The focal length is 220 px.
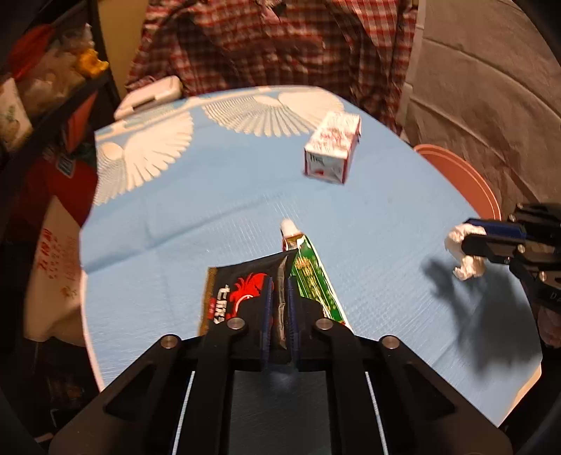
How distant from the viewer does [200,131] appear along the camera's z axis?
0.30 meters

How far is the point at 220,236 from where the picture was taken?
7.68 inches

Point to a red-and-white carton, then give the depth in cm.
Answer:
[333, 147], 21.9 cm

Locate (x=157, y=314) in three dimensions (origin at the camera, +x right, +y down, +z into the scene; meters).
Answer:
(-0.104, 0.073, 0.150)

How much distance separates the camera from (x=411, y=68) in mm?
375

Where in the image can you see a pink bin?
(466, 175)

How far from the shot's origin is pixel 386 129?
1.021 feet

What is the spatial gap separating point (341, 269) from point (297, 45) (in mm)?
646

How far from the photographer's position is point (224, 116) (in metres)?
0.32

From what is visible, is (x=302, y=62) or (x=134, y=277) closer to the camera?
(x=134, y=277)

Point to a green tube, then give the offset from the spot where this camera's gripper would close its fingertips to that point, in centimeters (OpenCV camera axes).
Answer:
(312, 273), offset (2.6, 0.2, 4.2)

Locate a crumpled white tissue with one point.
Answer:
[471, 267]

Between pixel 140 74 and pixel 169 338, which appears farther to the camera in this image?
pixel 140 74

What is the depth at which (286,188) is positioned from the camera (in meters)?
0.23

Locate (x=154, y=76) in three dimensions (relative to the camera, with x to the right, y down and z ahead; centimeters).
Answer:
(-40.8, -49.0, 47.6)

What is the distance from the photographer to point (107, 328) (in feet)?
0.44

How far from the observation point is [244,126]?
1.033ft

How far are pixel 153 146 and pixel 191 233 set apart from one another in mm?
197

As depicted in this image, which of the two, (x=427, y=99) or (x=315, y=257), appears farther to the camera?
(x=427, y=99)

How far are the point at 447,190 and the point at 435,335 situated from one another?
0.20 metres

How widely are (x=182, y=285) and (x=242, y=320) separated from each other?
0.11 m
